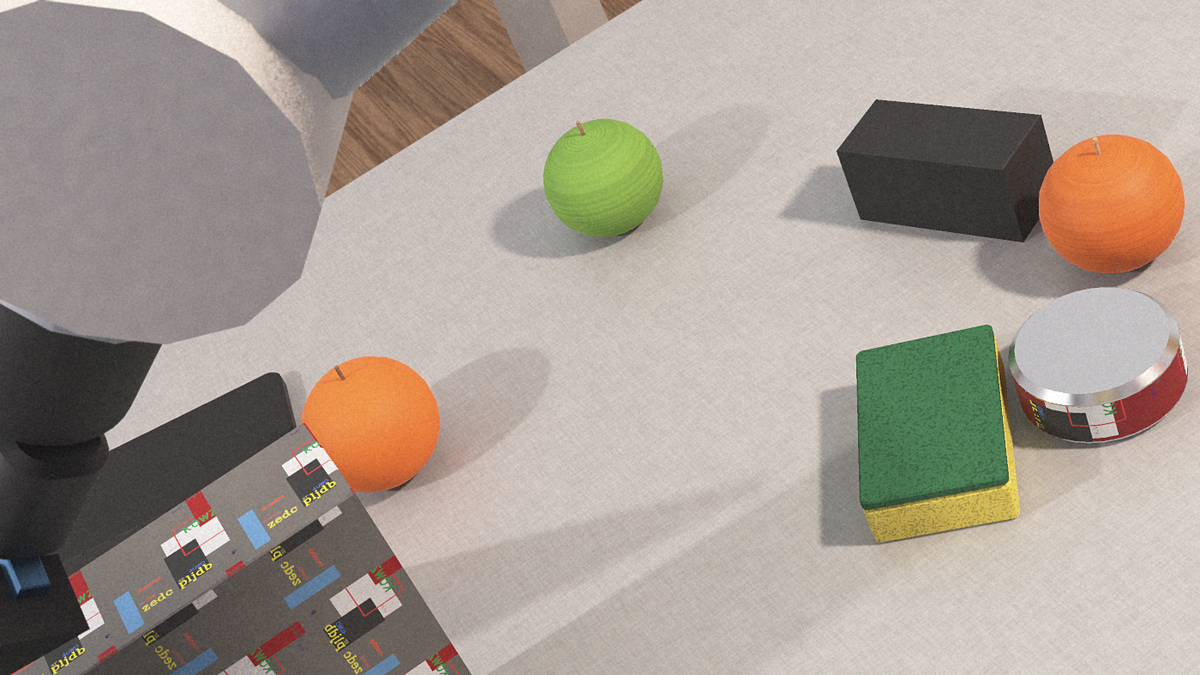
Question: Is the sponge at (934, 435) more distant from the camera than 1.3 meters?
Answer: No.

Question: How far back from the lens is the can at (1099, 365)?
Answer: About 0.936 meters.

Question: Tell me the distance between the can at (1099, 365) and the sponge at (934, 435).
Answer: About 0.088 meters.

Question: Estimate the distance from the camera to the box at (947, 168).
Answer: About 1.068 meters.

